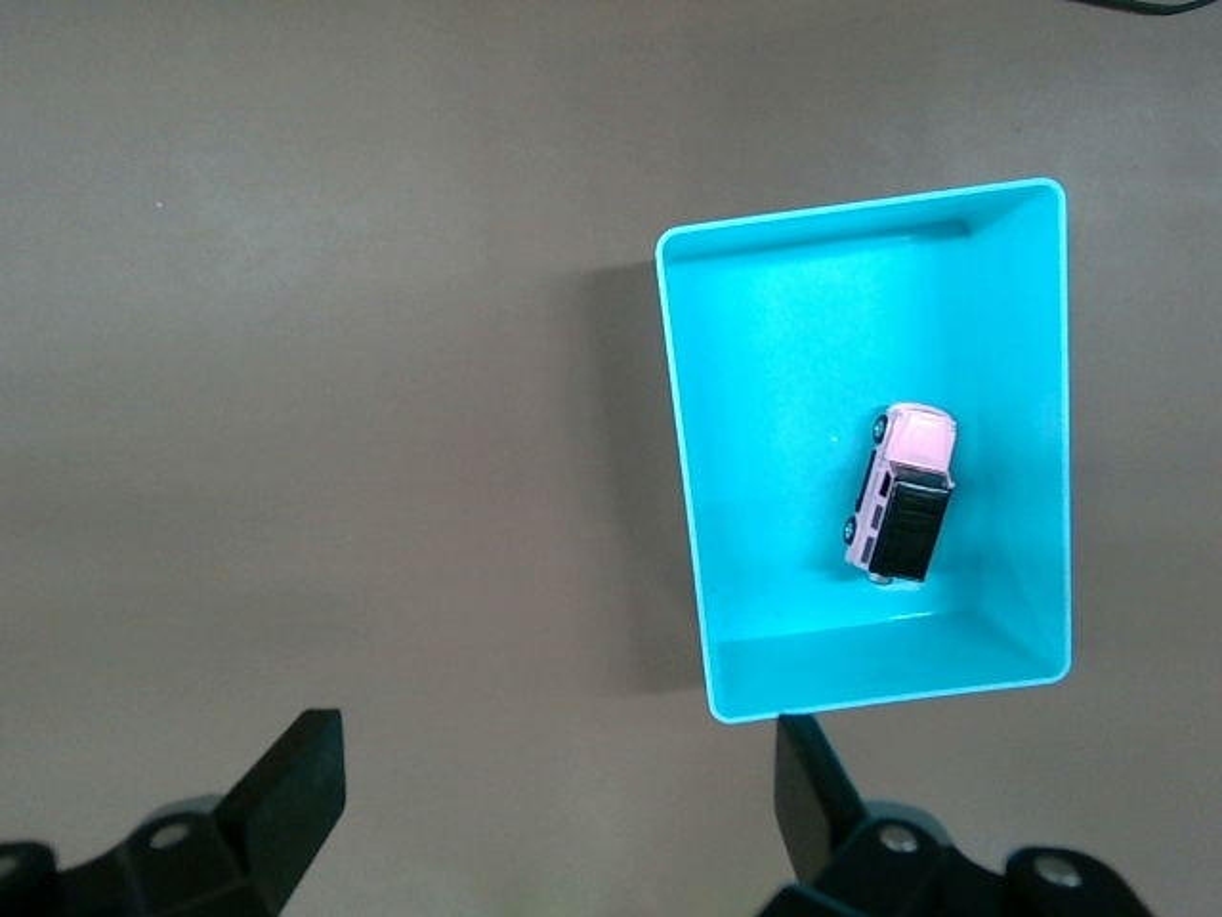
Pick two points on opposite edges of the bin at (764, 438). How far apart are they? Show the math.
Real span ≈ 25.3 cm
Edge pixels: (683, 474), (1069, 429)
Span in pixels = √((1069 - 683)² + (474 - 429)²) = 389 px
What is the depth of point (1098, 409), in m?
0.547
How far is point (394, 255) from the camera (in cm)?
52.4
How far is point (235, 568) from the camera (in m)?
0.567
